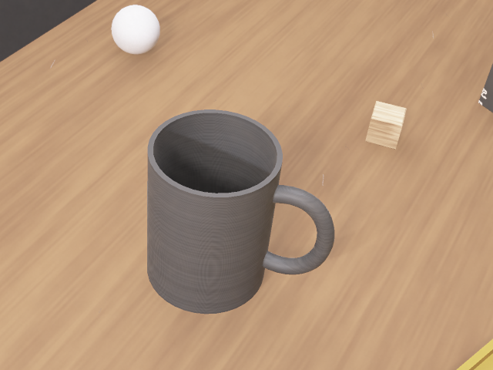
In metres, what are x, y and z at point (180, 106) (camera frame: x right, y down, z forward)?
(-0.051, -0.061, 0.591)

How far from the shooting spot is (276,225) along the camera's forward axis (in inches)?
19.88

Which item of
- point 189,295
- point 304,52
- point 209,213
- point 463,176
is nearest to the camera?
point 209,213

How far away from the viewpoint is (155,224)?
16.48 inches

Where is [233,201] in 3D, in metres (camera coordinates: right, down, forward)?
(-0.007, 0.008, 0.386)

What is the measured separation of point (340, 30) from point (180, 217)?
0.360m

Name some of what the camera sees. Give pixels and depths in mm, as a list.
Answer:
- ball (135, 29): 610 mm

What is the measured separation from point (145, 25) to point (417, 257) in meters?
0.286

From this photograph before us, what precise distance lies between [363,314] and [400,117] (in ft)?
0.572

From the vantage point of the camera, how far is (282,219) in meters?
0.510

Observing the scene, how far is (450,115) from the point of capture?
61.5cm

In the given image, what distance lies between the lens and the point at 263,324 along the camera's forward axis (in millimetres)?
444

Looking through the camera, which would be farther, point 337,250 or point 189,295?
point 337,250

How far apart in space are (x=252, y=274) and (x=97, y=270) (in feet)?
0.317

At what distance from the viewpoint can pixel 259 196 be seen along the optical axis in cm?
39.4

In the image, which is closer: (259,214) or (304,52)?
(259,214)

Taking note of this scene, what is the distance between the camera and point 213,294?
435 mm

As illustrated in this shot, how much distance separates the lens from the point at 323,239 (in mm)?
418
